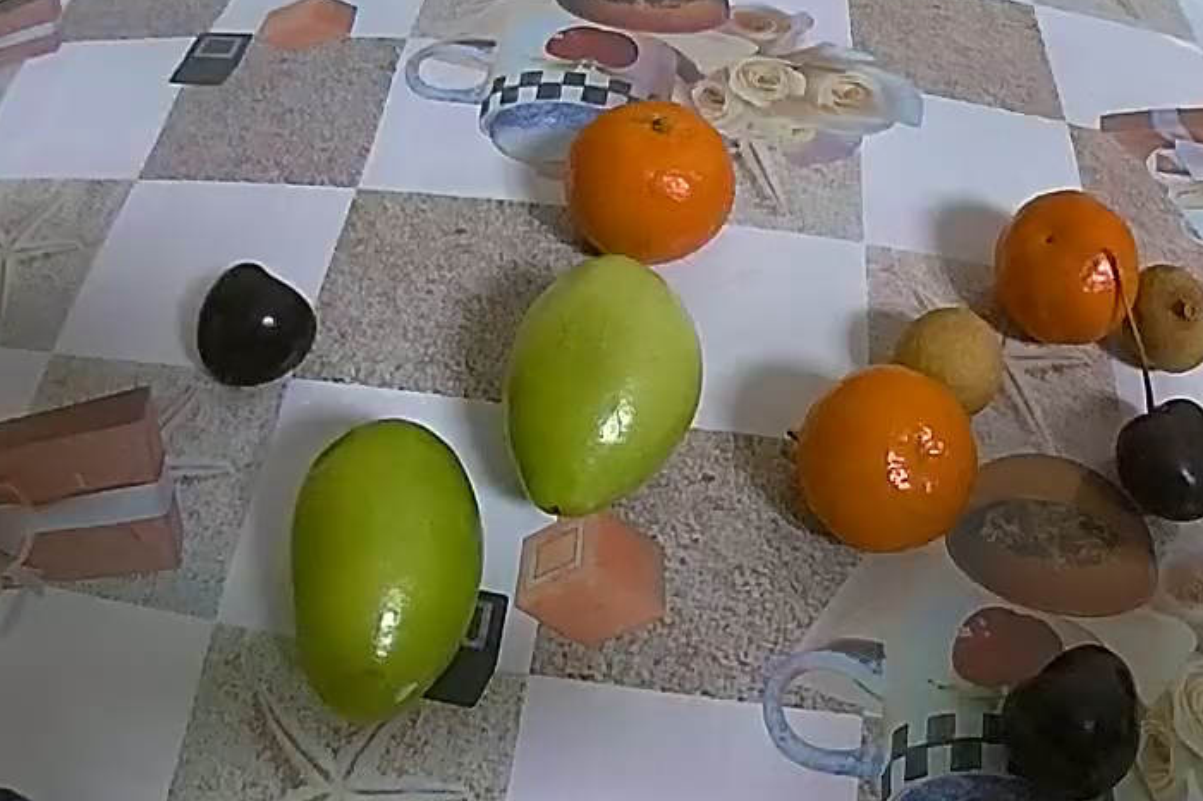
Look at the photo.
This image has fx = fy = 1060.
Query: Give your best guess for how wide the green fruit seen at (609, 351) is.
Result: Close to 0.038 m.
